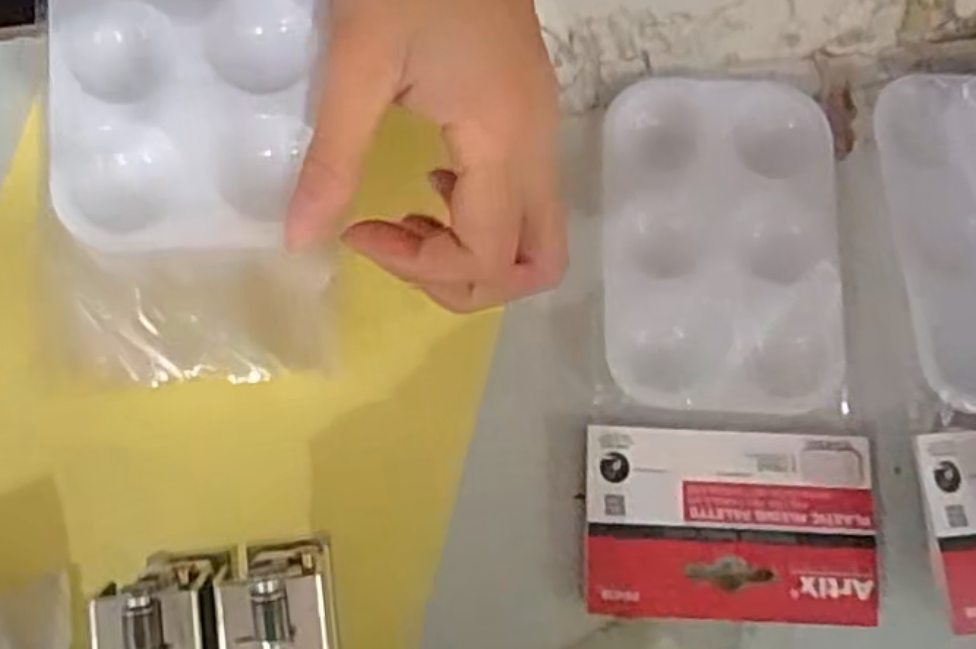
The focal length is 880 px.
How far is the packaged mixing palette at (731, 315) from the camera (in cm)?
32.2
